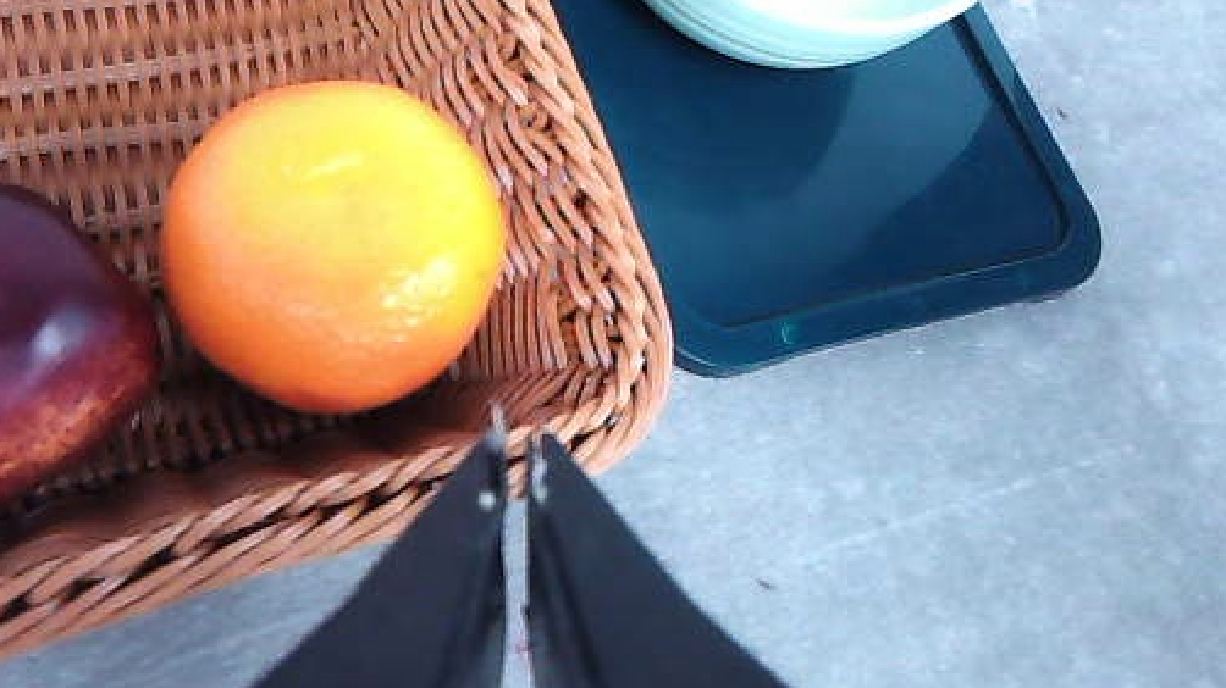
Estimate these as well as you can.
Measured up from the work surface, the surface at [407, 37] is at 1.1 inches.
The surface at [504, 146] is 1.9 inches above the work surface.
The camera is 11.2 inches above the work surface.
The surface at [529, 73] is 2.3 inches above the work surface.
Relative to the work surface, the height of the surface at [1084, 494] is 0.0 inches.
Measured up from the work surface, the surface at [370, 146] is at 2.9 inches.
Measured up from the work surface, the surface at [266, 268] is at 2.7 inches.
